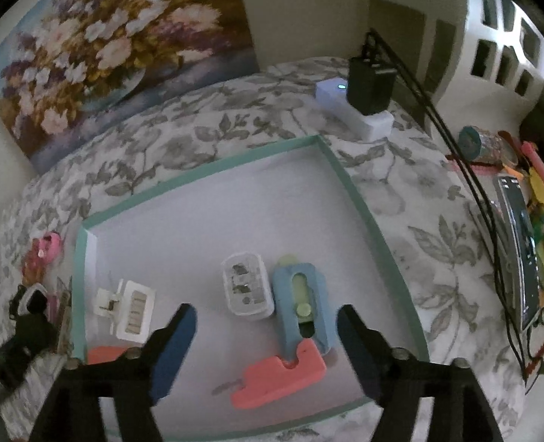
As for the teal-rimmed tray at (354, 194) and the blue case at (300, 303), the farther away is the teal-rimmed tray.
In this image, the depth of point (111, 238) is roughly 0.23 m.
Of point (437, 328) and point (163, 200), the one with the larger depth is point (163, 200).
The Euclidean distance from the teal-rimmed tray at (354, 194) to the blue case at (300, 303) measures 0.10 m.
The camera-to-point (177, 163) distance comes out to 0.27 m.
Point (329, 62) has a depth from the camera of 0.39 m.
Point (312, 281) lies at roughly 0.16 m from the camera.
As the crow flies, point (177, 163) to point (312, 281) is 0.22 m.
